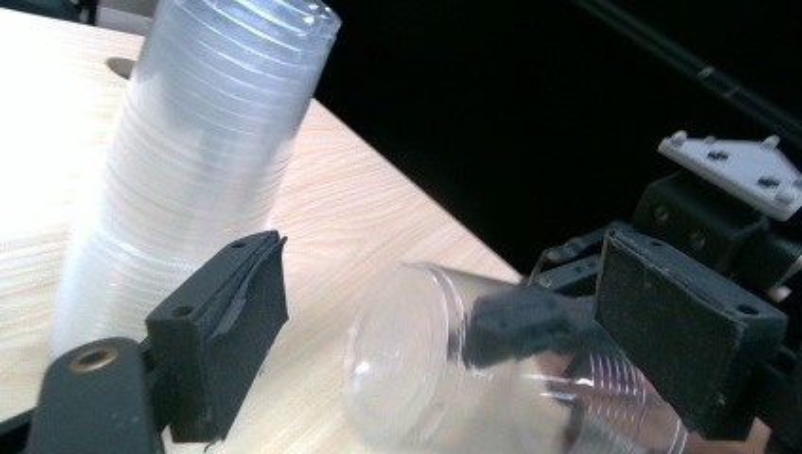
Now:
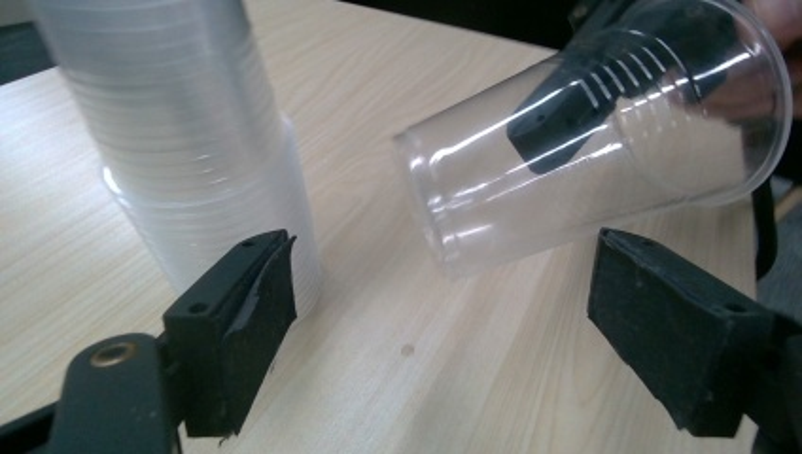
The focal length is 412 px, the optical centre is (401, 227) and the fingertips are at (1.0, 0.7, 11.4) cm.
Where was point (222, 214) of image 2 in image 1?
[168, 274]
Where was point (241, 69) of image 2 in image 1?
[273, 159]
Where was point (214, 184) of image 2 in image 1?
[180, 250]
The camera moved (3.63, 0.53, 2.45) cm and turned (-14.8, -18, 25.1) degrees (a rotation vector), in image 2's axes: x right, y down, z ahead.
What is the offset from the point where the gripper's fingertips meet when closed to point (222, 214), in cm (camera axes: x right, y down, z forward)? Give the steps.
In image 1: (168, 274)
Lens distortion: small
Without the rotation = (168, 274) rotated by (14.8, 18, -25.1) degrees = (331, 227)
Disparity in x = 331 - 222 = 109 px
Pixels from centre = 331 - 401 = -70 px
Depth = (focal length * move right - pixels from centre * move ahead) / disparity = (412 * 3.63 - (-70) * 2.45) / 109 = (1495.56 - (-171.5)) / 109 = 1667.06 / 109 = 15.3 cm
Right of the camera = (x - centre x) * depth / focal length = (222 - 401) * 15.3 / 412 = -6.6 cm
Down from the camera = (y - centre y) * depth / focal length = (214 - 227) * 15.3 / 412 = -0.5 cm
From the fingertips = (right, down, depth) - fingertips = (-6.6, -0.5, 15.3) - (1.0, 0.7, 11.4) = (-7.6, -1.2, 3.9) cm
If I closed now, would that point be between the fingertips? no
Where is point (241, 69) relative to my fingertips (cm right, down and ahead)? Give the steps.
In image 1: (273, 159)
Lens distortion: small
Without the rotation = (273, 159) rotated by (14.8, 18, -25.1) degrees = (360, 88)
Disparity in x = 360 - 241 = 119 px
Pixels from centre = 360 - 401 = -41 px
Depth = (focal length * move right - pixels from centre * move ahead) / disparity = (412 * 3.63 - (-41) * 2.45) / 119 = (1495.56 - (-100.45)) / 119 = 1596.01 / 119 = 13.4 cm
Right of the camera = (x - centre x) * depth / focal length = (241 - 401) * 13.4 / 412 = -5.2 cm
Down from the camera = (y - centre y) * depth / focal length = (69 - 227) * 13.4 / 412 = -5.1 cm
From the fingertips = (right, down, depth) - fingertips = (-5.2, -5.1, 13.4) - (1.0, 0.7, 11.4) = (-6.2, -5.8, 2.0) cm
If I closed now, would that point be between the fingertips? no
